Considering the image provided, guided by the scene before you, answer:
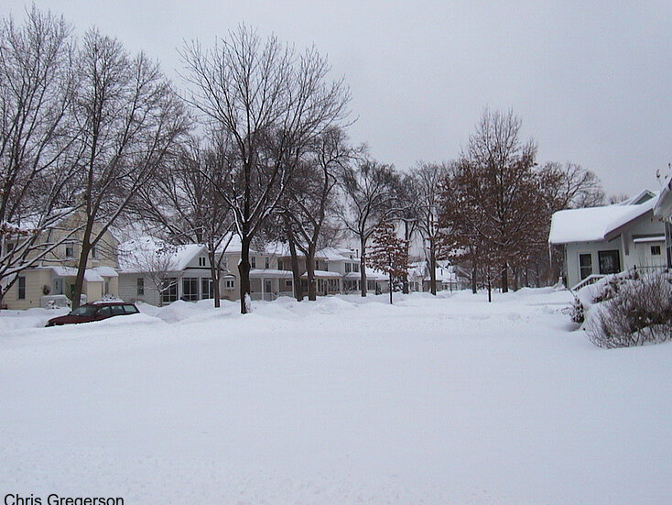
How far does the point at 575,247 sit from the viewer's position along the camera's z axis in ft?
103

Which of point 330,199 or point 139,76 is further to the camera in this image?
point 330,199

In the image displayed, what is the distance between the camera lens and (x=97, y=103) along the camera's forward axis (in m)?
27.7

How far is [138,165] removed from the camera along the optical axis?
2995 centimetres

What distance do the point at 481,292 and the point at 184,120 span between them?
2990 centimetres

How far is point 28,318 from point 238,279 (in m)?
28.0

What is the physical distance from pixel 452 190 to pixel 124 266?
29463mm

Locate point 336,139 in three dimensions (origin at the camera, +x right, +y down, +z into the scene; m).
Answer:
(0.03, -7.76, 40.78)

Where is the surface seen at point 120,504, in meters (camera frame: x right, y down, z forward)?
(-1.73, 2.02, 4.82)

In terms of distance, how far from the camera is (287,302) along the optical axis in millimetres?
36401

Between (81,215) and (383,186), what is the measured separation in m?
25.2

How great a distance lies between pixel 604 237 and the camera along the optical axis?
94.0 ft

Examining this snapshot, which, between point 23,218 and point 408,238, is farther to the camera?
point 408,238

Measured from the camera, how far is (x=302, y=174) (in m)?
34.5

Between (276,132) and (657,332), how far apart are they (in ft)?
63.8

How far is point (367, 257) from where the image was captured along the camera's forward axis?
49.9 m

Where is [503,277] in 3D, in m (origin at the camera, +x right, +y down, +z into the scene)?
(11.93, 1.76, 42.21)

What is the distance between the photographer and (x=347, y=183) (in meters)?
45.3

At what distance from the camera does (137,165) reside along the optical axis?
30.0 metres

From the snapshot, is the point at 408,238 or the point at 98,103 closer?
the point at 98,103

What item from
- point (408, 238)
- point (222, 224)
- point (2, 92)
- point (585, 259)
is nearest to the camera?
point (2, 92)

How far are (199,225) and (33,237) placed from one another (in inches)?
529

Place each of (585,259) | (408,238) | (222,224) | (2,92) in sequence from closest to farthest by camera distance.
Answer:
(2,92) → (585,259) → (222,224) → (408,238)
